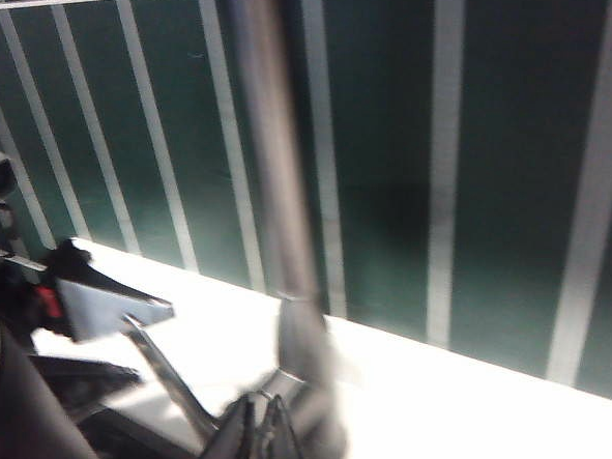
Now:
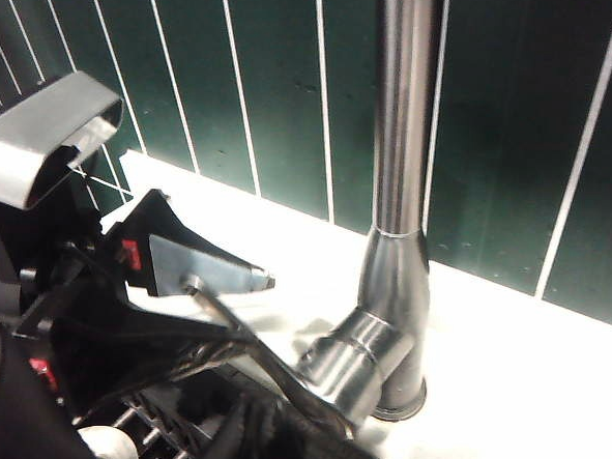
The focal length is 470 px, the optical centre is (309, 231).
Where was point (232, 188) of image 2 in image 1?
[170, 266]
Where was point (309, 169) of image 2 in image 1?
[235, 245]
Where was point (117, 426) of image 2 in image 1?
out of view
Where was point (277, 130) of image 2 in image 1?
[204, 212]
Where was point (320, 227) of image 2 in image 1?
[250, 297]
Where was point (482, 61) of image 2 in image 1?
[359, 149]
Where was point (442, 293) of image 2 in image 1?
[363, 351]
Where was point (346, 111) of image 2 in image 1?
[259, 193]
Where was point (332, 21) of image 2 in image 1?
[239, 121]
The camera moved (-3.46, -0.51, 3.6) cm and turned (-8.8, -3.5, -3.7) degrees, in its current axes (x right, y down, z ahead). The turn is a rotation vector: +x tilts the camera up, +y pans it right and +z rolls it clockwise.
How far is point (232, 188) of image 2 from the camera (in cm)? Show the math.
Match in image 1: (170, 266)
Lens distortion: small
Corrected for the turn = (170, 266) rotated by (8.8, 3.5, 3.7) degrees = (201, 186)
Parallax in x = 201 - 232 = -31 px
Pixels from centre = 201 - 309 = -108 px
Depth = (focal length * move right - pixels from centre * move ahead) / parallax = (470 * (-3.46) - (-108) * 3.6) / (-31) = (-1626.2 - (-388.8)) / (-31) = -1237.4 / (-31) = 39.9 cm
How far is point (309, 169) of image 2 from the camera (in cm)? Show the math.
Match in image 1: (235, 245)
Lens distortion: small
Corrected for the turn = (235, 245) rotated by (8.8, 3.5, 3.7) degrees = (265, 169)
Parallax in x = 265 - 309 = -44 px
Pixels from centre = 265 - 309 = -44 px
Depth = (focal length * move right - pixels from centre * move ahead) / parallax = (470 * (-3.46) - (-44) * 3.6) / (-44) = (-1626.2 - (-158.4)) / (-44) = -1467.8 / (-44) = 33.4 cm
